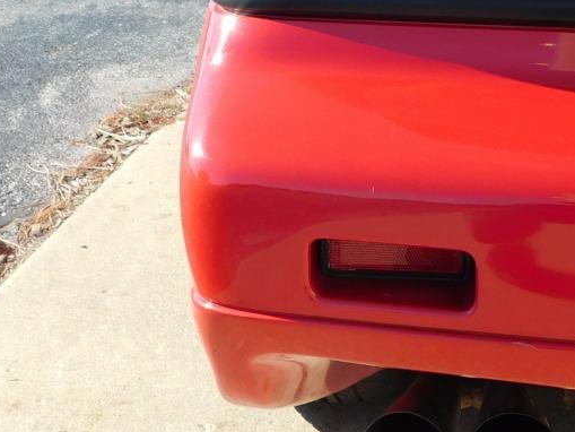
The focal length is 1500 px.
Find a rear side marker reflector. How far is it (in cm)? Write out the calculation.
Location: (391, 261)
Edges: (318, 257), (469, 266)
Span in the image = √((469 - 318)² + (266 - 257)²) = 151 px
Physical span ≈ 12.4 cm
Depth = focal length · physical span / span in the image = 1500 · 12.4 / 151 = 123.2 cm
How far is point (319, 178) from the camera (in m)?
1.189
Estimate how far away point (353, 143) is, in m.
1.197
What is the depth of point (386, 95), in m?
1.214
